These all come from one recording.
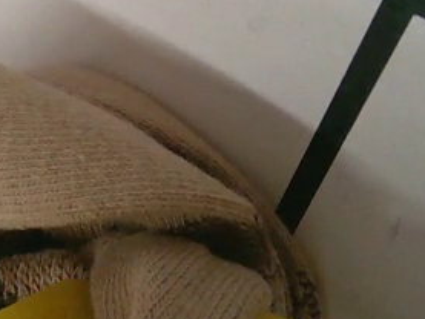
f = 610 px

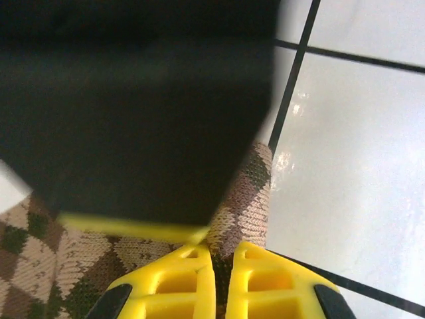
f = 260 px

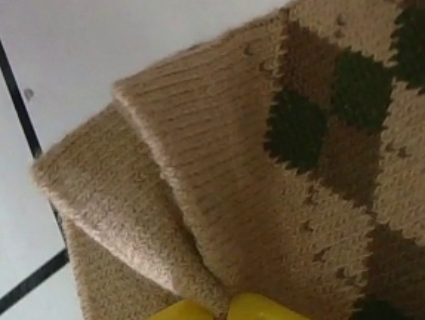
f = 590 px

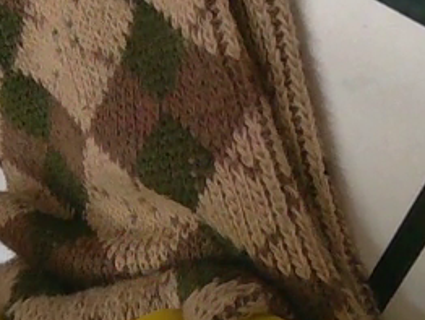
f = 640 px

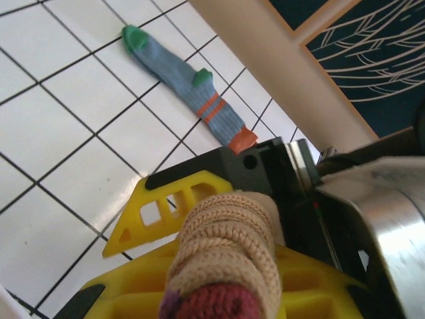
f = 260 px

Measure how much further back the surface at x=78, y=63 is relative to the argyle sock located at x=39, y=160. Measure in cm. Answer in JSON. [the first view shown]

{"result_cm": 3.2}

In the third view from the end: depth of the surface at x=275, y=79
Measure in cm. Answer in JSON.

{"result_cm": 10.6}

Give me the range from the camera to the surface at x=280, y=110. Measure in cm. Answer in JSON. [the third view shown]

{"result_cm": 10.6}

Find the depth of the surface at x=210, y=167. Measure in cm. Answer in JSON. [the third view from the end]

{"result_cm": 9.6}

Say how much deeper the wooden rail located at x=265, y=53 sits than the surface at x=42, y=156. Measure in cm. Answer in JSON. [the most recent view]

{"result_cm": 32.4}

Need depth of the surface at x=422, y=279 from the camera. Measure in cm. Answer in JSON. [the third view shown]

{"result_cm": 9.3}

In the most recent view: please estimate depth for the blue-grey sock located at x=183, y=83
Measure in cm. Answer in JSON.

{"result_cm": 49.3}

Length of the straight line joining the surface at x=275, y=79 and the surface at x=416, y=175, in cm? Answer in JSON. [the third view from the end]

{"result_cm": 3.0}

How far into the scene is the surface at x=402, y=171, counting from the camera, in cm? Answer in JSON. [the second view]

{"result_cm": 11.0}

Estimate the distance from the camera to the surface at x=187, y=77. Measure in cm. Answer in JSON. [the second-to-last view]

{"result_cm": 8.8}

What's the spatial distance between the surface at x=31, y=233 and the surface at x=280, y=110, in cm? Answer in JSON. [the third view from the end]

{"result_cm": 8.6}

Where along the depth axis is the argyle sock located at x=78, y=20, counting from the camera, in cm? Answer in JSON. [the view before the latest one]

{"result_cm": 9.9}

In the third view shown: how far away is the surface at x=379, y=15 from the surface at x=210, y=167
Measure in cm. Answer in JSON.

{"result_cm": 3.8}

